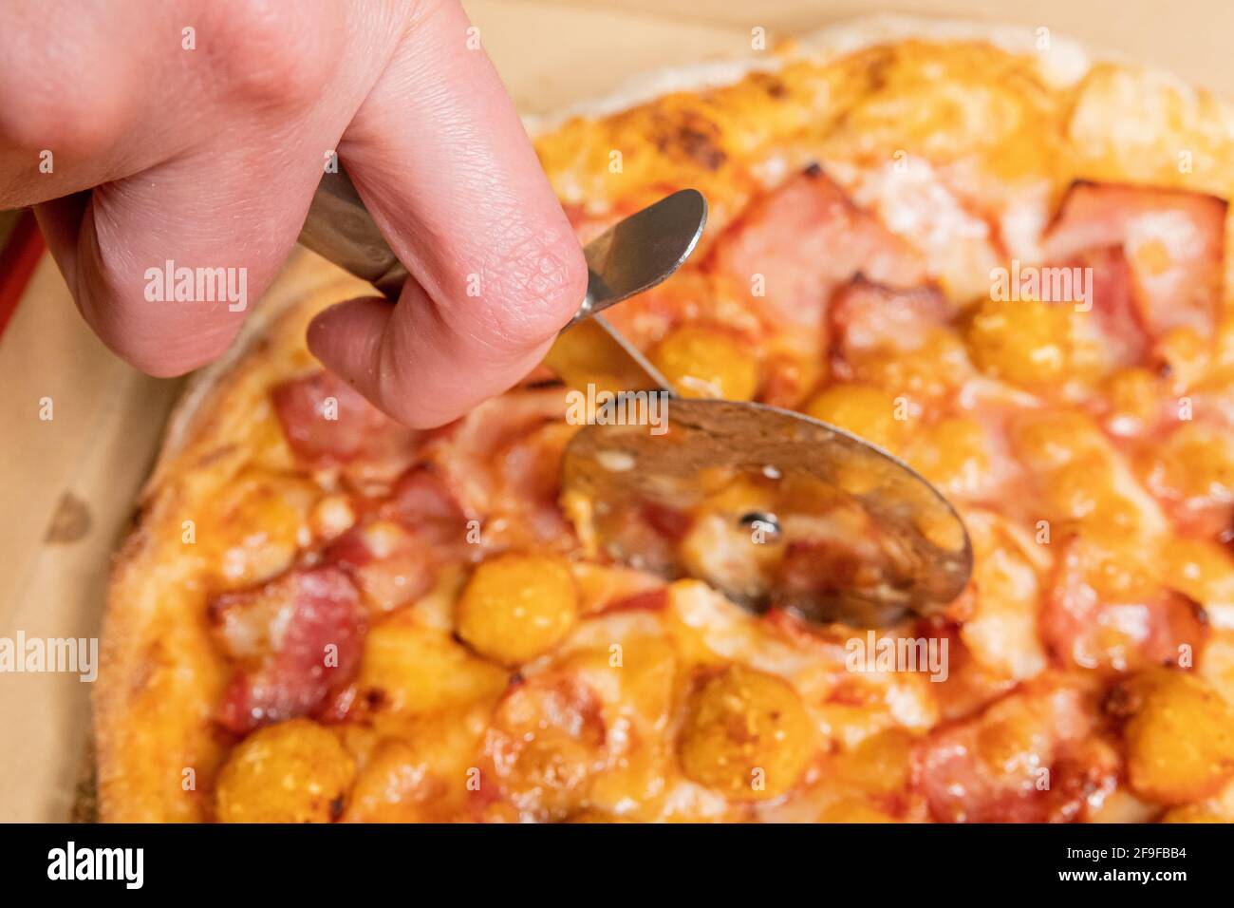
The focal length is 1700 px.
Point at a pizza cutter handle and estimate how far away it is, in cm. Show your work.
Pixel: (604, 255)
Edges: (300, 233), (692, 251)
Apparent span = √((692 − 300)² + (251 − 233)²) = 392 px
True span ≈ 5.6 cm
Distance from the camera = focal length × true span / apparent span = 1700 × 5.6 / 392 = 24.3 cm
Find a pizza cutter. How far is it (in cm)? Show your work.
Pixel: (710, 451)
Edges: (325, 179), (937, 609)
Apparent span = √((937 − 325)² + (609 − 179)²) = 748 px
True span ≈ 13.0 cm
Distance from the camera = focal length × true span / apparent span = 1700 × 13.0 / 748 = 29.5 cm
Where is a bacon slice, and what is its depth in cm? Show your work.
Pixel: (813, 249)
Edges: (719, 246), (918, 254)
Apparent span = √((918 − 719)² + (254 − 246)²) = 199 px
True span ≈ 4.0 cm
Distance from the camera = focal length × true span / apparent span = 1700 × 4.0 / 199 = 34.2 cm
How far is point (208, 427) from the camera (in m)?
0.33
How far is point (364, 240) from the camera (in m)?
0.24
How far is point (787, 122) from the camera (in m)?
0.36
